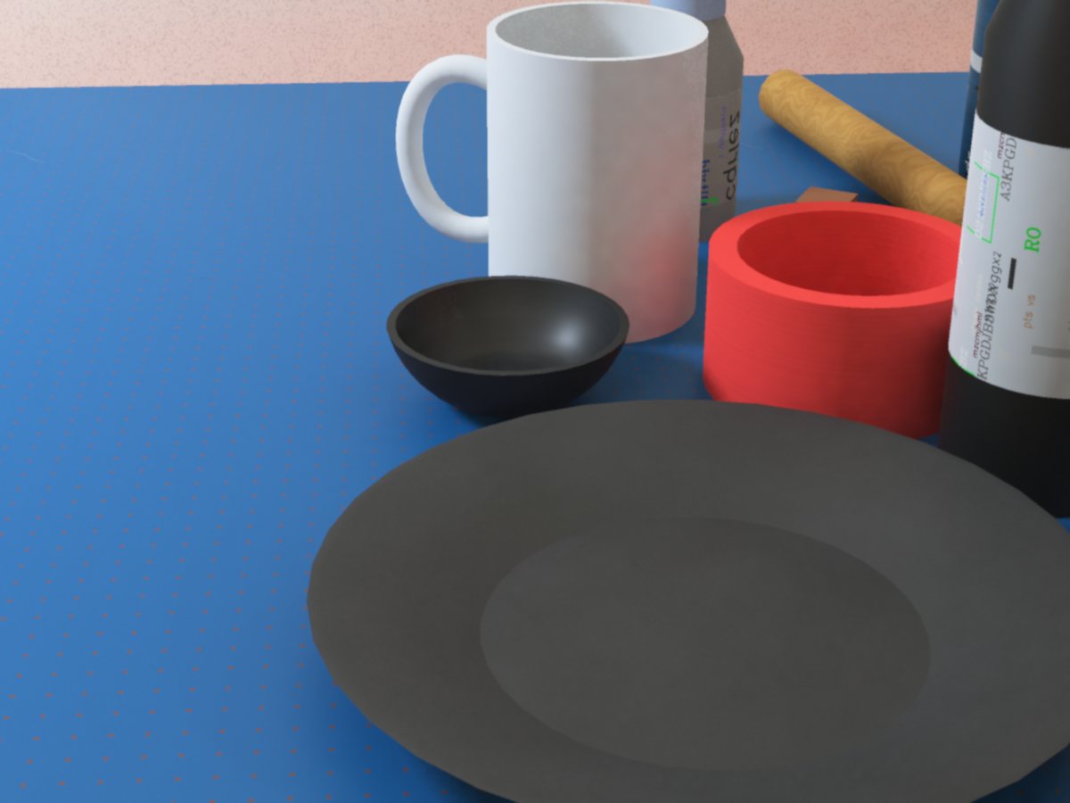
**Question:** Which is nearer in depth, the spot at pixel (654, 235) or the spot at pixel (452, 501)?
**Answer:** The spot at pixel (452, 501)

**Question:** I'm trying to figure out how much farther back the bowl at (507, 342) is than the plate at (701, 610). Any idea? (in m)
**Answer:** Approx. 0.146 m

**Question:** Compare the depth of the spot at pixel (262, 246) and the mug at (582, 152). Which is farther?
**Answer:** The spot at pixel (262, 246)

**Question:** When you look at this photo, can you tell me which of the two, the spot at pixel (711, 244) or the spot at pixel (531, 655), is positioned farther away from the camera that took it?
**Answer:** The spot at pixel (711, 244)

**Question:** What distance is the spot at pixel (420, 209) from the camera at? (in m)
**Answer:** Approx. 0.687 m

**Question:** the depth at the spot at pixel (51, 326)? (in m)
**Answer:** Approx. 0.670 m

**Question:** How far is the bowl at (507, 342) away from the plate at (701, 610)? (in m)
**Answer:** Approx. 0.174 m

